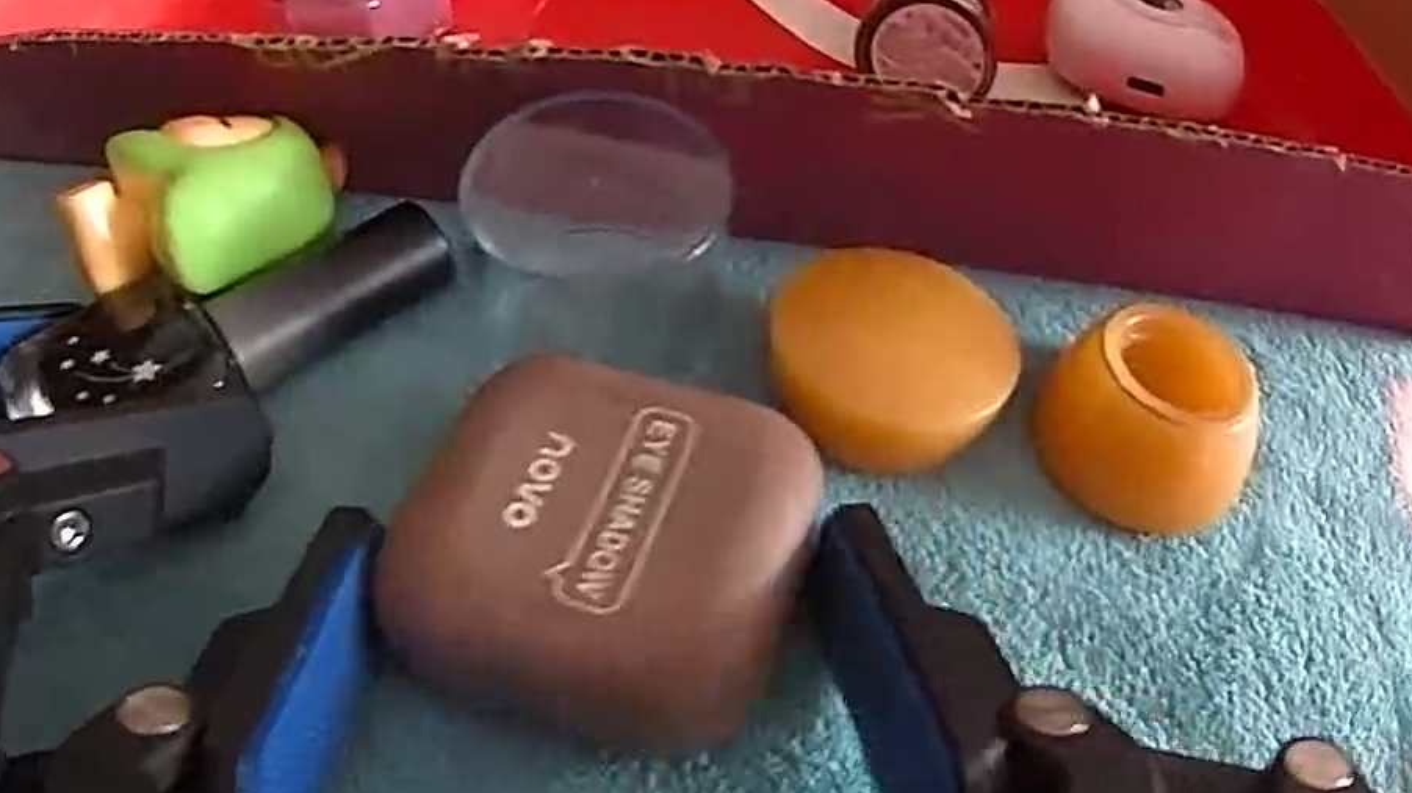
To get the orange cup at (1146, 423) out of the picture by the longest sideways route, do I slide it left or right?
left
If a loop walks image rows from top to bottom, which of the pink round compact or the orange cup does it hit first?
the pink round compact
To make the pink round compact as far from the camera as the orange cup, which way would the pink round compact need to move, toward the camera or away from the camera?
toward the camera
